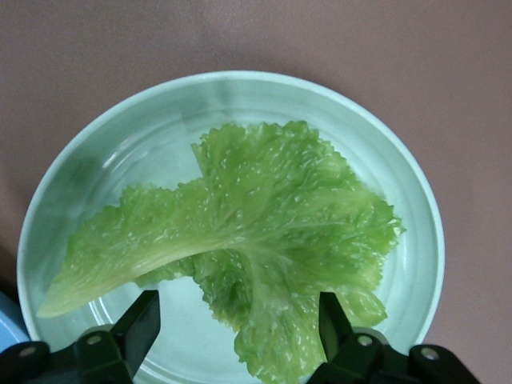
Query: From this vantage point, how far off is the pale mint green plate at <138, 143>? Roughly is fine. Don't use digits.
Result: fourteen centimetres
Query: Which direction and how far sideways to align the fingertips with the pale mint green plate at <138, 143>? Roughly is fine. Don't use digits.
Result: left by four centimetres
